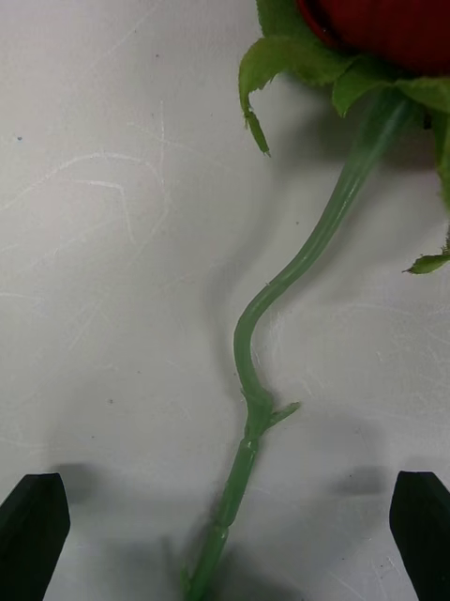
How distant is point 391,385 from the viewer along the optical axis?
101mm

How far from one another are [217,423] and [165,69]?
0.091m

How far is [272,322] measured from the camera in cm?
9.8

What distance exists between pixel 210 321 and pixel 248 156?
0.139 feet

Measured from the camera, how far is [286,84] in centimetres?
8.6

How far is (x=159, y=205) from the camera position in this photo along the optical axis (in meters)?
0.092

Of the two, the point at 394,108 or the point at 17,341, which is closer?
the point at 394,108

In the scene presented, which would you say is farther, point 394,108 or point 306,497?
point 306,497

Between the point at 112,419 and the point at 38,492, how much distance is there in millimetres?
24

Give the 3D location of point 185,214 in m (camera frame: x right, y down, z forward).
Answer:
(-0.009, -0.022, 0.092)

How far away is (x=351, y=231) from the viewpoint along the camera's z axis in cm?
9.3

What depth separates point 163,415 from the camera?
0.336 ft

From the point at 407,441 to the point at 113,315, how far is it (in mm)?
90

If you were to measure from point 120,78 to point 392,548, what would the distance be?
0.496 feet

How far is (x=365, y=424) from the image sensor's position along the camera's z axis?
0.103 meters

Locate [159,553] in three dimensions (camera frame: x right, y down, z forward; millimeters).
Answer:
(-18, 77, 111)

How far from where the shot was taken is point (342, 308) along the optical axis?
97 mm

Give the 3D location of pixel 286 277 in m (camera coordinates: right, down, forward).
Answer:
(0.017, -0.006, 0.094)

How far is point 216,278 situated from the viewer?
95mm

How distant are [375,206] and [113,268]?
0.068 meters
